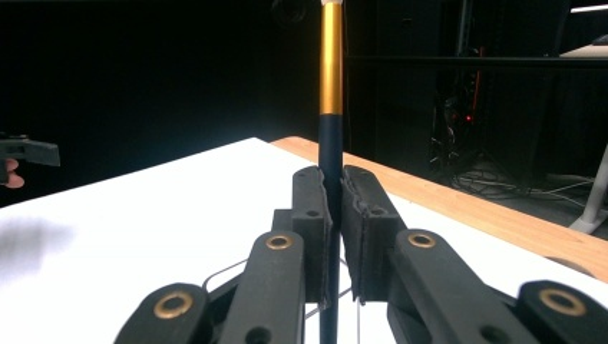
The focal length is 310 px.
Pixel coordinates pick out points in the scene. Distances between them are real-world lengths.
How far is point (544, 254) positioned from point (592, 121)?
1661 mm

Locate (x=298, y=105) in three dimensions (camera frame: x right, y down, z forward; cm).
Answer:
(-2.1, -31.1, 145.9)

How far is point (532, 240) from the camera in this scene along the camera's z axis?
33.0cm

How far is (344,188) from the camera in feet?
0.307

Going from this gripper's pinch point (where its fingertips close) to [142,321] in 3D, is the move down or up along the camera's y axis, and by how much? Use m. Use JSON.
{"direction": "down", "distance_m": 0.017}

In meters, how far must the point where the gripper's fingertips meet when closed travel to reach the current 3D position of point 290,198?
0.314

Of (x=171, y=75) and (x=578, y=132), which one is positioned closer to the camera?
(x=171, y=75)

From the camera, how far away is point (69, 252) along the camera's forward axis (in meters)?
0.348

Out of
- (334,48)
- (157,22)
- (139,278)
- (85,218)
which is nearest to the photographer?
(334,48)

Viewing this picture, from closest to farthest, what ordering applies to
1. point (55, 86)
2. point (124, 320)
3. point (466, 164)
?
point (124, 320)
point (55, 86)
point (466, 164)

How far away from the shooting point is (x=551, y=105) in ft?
4.588

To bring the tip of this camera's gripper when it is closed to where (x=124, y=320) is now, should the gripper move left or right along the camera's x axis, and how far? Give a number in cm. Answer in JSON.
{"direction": "left", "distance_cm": 15.8}

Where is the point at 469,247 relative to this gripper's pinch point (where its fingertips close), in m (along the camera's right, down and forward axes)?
(0.153, 0.067, 0.190)

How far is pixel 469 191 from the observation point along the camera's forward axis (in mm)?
1655

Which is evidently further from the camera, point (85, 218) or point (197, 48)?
point (197, 48)

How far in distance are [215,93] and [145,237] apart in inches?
37.04

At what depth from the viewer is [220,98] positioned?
122.6 centimetres

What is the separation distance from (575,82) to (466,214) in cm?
160.0

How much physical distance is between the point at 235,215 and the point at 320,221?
0.335 metres

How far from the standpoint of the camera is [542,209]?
57.01 inches

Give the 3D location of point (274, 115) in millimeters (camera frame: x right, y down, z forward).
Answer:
(-129, -253, 1395)

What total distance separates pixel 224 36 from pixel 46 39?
54.3cm

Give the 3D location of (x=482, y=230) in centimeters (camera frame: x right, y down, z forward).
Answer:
(20.4, 6.7, 35.4)

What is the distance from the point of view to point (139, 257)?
13.09 inches

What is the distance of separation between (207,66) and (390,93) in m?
0.864

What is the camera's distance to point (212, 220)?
388 mm

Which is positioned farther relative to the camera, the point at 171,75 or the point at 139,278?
the point at 171,75
